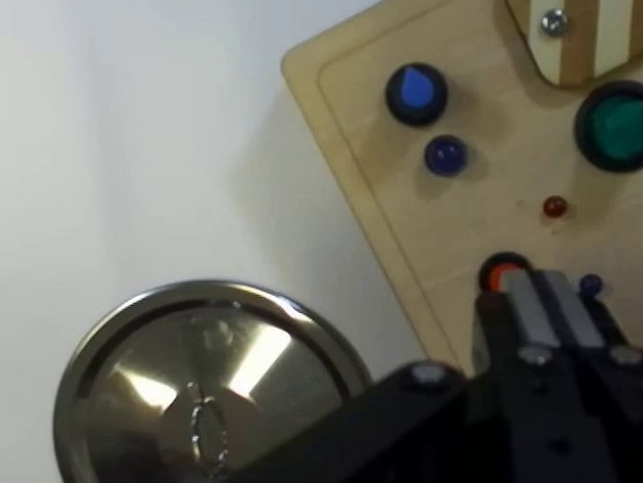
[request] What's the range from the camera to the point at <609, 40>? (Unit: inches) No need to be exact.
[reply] 7 in
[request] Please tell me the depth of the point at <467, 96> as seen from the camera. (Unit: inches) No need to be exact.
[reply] 7 in
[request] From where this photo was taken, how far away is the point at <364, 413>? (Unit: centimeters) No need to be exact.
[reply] 11 cm
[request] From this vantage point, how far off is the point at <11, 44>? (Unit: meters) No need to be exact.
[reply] 0.23 m
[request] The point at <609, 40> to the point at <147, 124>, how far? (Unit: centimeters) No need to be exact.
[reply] 13 cm
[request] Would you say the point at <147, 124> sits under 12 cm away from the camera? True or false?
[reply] false
